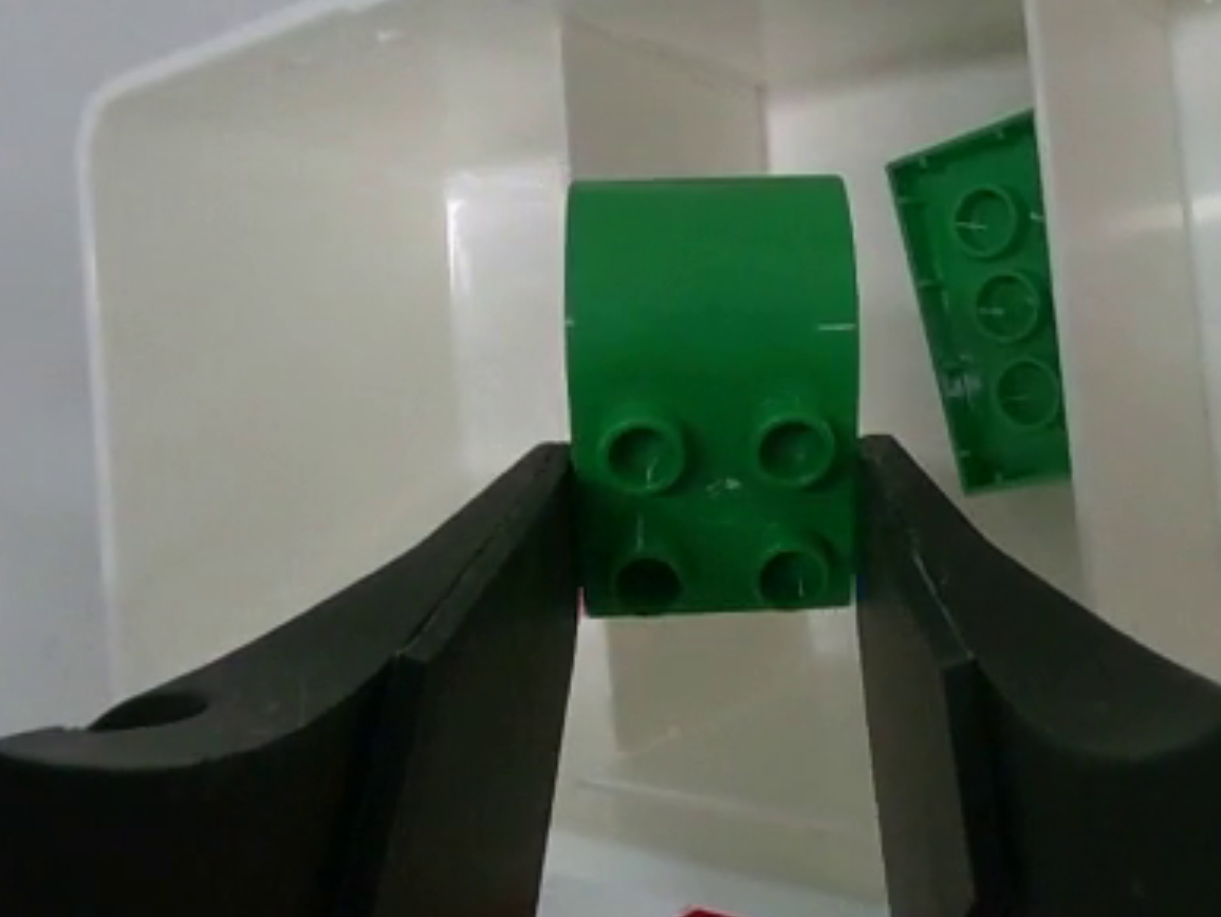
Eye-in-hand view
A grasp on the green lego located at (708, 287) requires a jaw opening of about 3 cm.
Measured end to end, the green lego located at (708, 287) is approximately 5 cm.
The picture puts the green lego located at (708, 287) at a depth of 13 cm.
